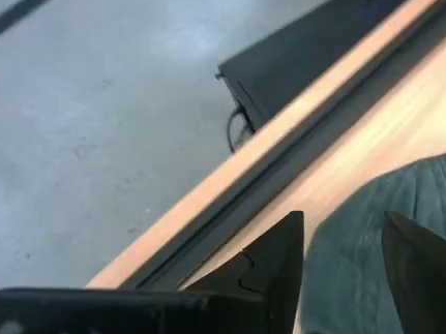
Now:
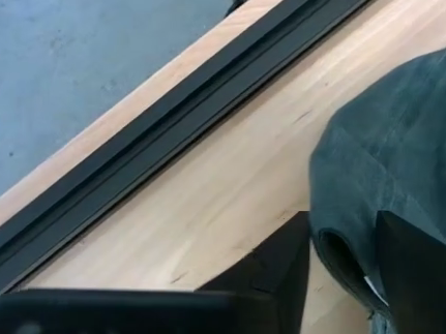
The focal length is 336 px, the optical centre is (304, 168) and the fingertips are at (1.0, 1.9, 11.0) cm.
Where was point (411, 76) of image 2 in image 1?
[374, 191]
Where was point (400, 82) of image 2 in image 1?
[367, 197]
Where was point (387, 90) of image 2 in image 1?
[357, 204]
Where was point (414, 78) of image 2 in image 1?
[376, 193]
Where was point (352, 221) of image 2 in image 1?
[331, 320]
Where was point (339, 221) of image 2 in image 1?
[321, 324]
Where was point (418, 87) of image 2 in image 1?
[380, 200]
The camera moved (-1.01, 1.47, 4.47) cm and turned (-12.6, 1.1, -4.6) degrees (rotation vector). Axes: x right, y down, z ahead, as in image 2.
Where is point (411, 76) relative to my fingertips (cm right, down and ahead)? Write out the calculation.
In image 1: (374, 191)
Lens distortion: small
Corrected for the turn = (374, 191) rotated by (12.6, -1.1, 4.6) degrees = (369, 122)
Disparity in y = 122 - 76 = 46 px
Pixels from centre = 122 - 168 = -46 px
Depth = (focal length · move down - pixels from centre · move ahead) / disparity = (336 · 1.47 - (-46) · 4.47) / 46 = (493.92 - (-205.62)) / 46 = 699.54 / 46 = 15.2 cm
Right of the camera = (x - centre x) · depth / focal length = (411 - 304) · 15.2 / 336 = 4.8 cm
Down from the camera = (y - centre y) · depth / focal length = (76 - 168) · 15.2 / 336 = -4.2 cm
Offset = (right, down, depth) - fingertips = (4.8, -4.2, 15.2) - (1.0, 1.9, 11.0) = (3.8, -6.1, 4.2) cm
Between the fingers? no
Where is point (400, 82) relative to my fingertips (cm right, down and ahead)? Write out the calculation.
In image 1: (367, 197)
Lens distortion: small
Corrected for the turn = (367, 197) rotated by (12.6, -1.1, 4.6) degrees = (361, 128)
Disparity in y = 128 - 82 = 46 px
Pixels from centre = 128 - 168 = -40 px
Depth = (focal length · move down - pixels from centre · move ahead) / disparity = (336 · 1.47 - (-40) · 4.47) / 46 = (493.92 - (-178.8)) / 46 = 672.72 / 46 = 14.6 cm
Right of the camera = (x - centre x) · depth / focal length = (400 - 304) · 14.6 / 336 = 4.2 cm
Down from the camera = (y - centre y) · depth / focal length = (82 - 168) · 14.6 / 336 = -3.7 cm
Offset = (right, down, depth) - fingertips = (4.2, -3.7, 14.6) - (1.0, 1.9, 11.0) = (3.2, -5.6, 3.6) cm
Between the fingers? no
